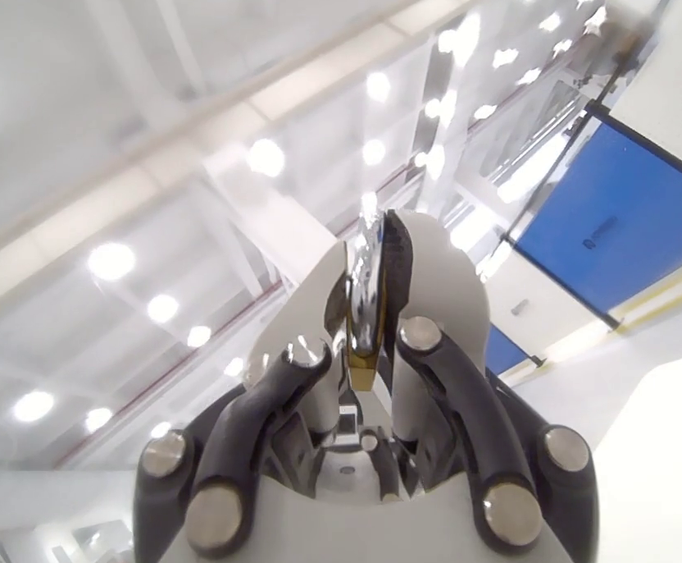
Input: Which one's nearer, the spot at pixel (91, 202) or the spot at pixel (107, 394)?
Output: the spot at pixel (91, 202)
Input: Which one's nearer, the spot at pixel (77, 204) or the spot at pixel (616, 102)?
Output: the spot at pixel (616, 102)
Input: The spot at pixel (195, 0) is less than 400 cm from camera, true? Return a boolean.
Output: true
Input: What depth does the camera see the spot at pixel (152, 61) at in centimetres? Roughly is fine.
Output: 254 cm
